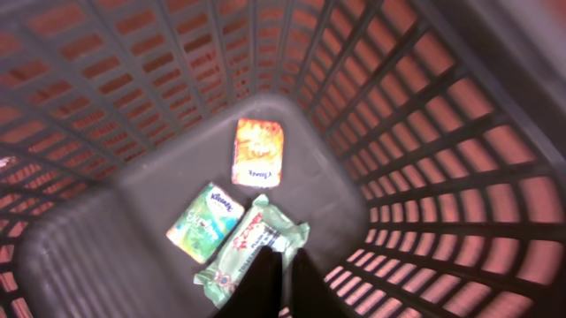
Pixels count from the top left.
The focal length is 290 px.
Prompt: How much length does the pale green wipes pack at (209, 219) have? Answer in inches.
Response: around 2.9in

Prompt: depth check: the basket at (416, 106) vs the pale green wipes pack at (209, 219), which is farther
Response: the pale green wipes pack

Prompt: What would you say the width of the orange packet at (258, 144) is? Answer in inches.
Response: around 2.2in

